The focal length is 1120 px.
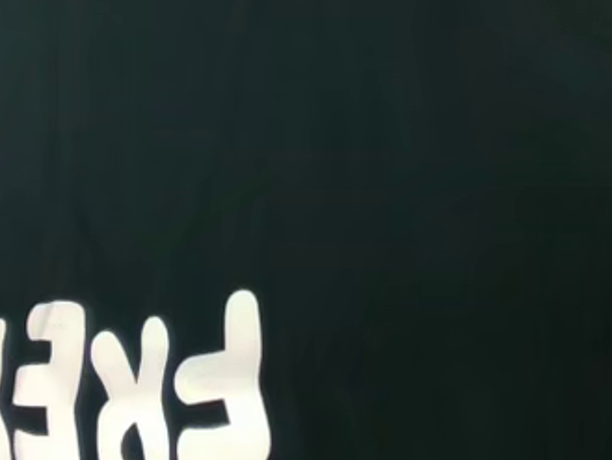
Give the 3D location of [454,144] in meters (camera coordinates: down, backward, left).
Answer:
(-0.019, -0.253, -0.033)

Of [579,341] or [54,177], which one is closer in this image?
[579,341]

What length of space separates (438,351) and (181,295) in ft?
0.291

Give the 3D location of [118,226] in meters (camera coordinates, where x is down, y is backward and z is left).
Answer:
(-0.001, -0.333, 0.056)

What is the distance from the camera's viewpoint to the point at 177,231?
314mm

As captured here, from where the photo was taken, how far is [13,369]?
35.9 cm

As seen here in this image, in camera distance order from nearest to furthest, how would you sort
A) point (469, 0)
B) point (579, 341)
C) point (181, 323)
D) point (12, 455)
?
point (579, 341)
point (469, 0)
point (181, 323)
point (12, 455)

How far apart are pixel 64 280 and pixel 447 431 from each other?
151 millimetres

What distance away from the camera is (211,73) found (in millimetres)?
313

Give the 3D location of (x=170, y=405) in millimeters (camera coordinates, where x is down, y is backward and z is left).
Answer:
(48, -305, 37)

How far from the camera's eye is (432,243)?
0.831 feet

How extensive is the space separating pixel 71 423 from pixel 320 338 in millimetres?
101

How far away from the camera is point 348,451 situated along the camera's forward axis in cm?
26.1

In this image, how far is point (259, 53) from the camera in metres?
0.301

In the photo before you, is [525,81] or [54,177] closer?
[525,81]

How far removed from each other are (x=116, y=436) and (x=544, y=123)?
6.09 inches

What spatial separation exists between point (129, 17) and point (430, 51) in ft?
0.389

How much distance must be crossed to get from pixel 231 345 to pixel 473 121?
89mm

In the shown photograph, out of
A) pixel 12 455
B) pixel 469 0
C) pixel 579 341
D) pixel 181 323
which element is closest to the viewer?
pixel 579 341

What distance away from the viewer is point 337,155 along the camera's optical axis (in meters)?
0.277

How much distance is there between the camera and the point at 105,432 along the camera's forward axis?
323 mm

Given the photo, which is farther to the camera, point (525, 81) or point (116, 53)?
point (116, 53)

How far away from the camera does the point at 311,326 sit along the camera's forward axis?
274mm
